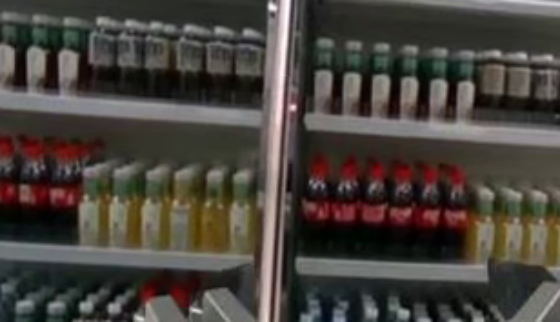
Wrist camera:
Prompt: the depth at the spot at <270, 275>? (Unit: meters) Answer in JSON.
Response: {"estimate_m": 1.41}

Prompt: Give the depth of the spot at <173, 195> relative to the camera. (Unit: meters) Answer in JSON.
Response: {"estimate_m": 1.54}

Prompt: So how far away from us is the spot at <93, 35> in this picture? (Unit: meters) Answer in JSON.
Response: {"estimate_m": 1.54}

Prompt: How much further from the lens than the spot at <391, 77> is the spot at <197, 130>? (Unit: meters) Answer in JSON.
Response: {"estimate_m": 0.25}

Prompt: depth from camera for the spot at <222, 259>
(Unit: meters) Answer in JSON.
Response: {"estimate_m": 1.47}

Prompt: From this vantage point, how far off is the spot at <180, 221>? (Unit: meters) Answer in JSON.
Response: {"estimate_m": 1.51}

